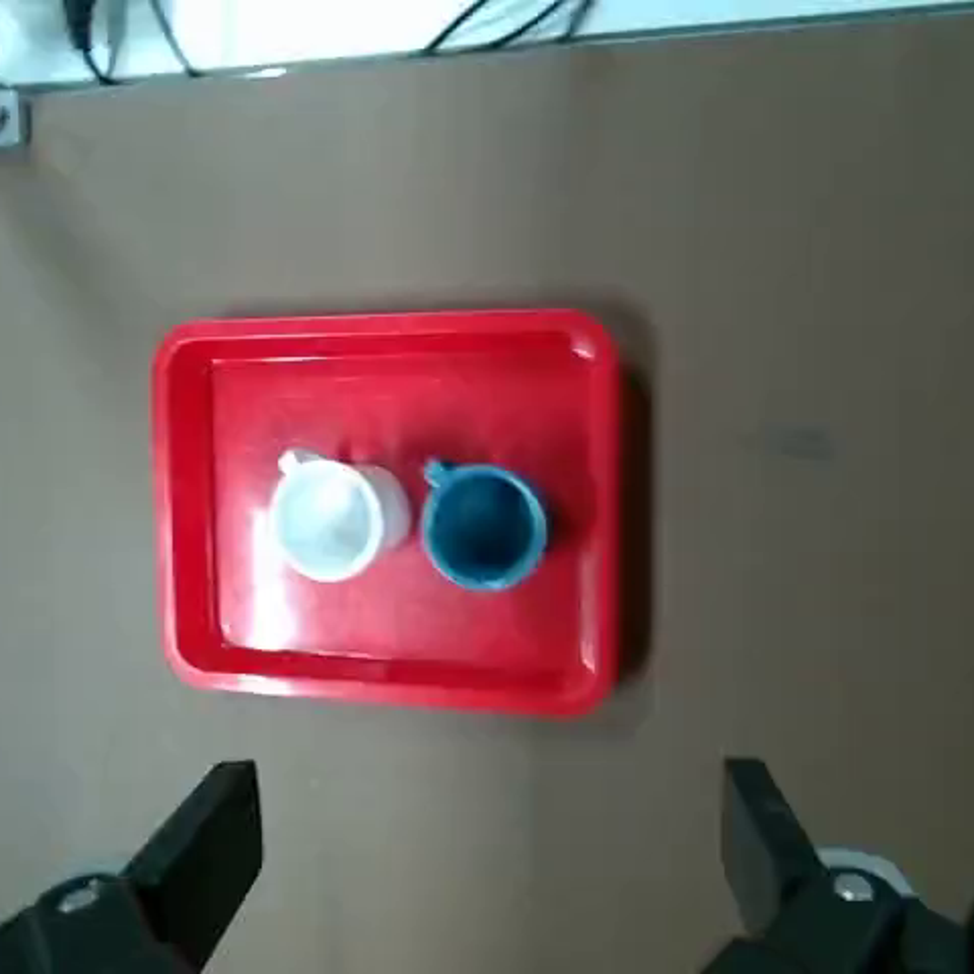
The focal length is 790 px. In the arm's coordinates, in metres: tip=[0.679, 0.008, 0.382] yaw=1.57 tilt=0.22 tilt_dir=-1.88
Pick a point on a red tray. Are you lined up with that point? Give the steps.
Red tray: at (512, 390)
Where the gripper would land: (647, 543)
Error right in the picture ≈ -0.090 m
Error up in the picture ≈ 0.104 m
Picture right, in the arm's axes = (cos(yaw), sin(yaw)) = (cos(1.57), sin(1.57)) = (0.001, 1.000)
Picture up, in the arm's axes = (-sin(yaw), cos(yaw)) = (-1.000, 0.001)
Move = error right × picture right + error up × picture up = -0.090 × (0.001, 1.000) + 0.104 × (-1.000, 0.001) = (-0.104, -0.090) m
Target = tip + move = (0.679, 0.008) + (-0.104, -0.090) = (0.575, -0.082) m
Distance to move = √((-0.104)² + (-0.090)²) = 0.138 m
Lined up (within 0.02 m)? 0.138 ≥ 0.02, so no
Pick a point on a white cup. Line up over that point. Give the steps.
White cup: at (337, 516)
Where the gripper would land: (647, 543)
Error right in the picture ≈ -0.204 m
Error up in the picture ≈ 0.020 m
Picture right, in the arm's axes = (cos(yaw), sin(yaw)) = (cos(1.57), sin(1.57)) = (0.001, 1.000)
Picture up, in the arm's axes = (-sin(yaw), cos(yaw)) = (-1.000, 0.001)
Move = error right × picture right + error up × picture up = -0.204 × (0.001, 1.000) + 0.020 × (-1.000, 0.001) = (-0.020, -0.204) m
Target = tip + move = (0.679, 0.008) + (-0.020, -0.204) = (0.659, -0.196) m
Distance to move = √((-0.020)² + (-0.204)²) = 0.205 m
Already lined up (within 0.02 m)? 0.205 ≥ 0.02, so no
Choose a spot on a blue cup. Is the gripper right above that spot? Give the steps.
Blue cup: at (481, 518)
Where the gripper would land: (647, 543)
Error right in the picture ≈ -0.111 m
Error up in the picture ≈ 0.017 m
Picture right, in the arm's axes = (cos(yaw), sin(yaw)) = (cos(1.57), sin(1.57)) = (0.001, 1.000)
Picture up, in the arm's axes = (-sin(yaw), cos(yaw)) = (-1.000, 0.001)
Move = error right × picture right + error up × picture up = -0.111 × (0.001, 1.000) + 0.017 × (-1.000, 0.001) = (-0.017, -0.111) m
Target = tip + move = (0.679, 0.008) + (-0.017, -0.111) = (0.662, -0.103) m
Distance to move = √((-0.017)² + (-0.111)²) = 0.112 m
Lined up (within 0.02 m)? 0.112 ≥ 0.02, so no
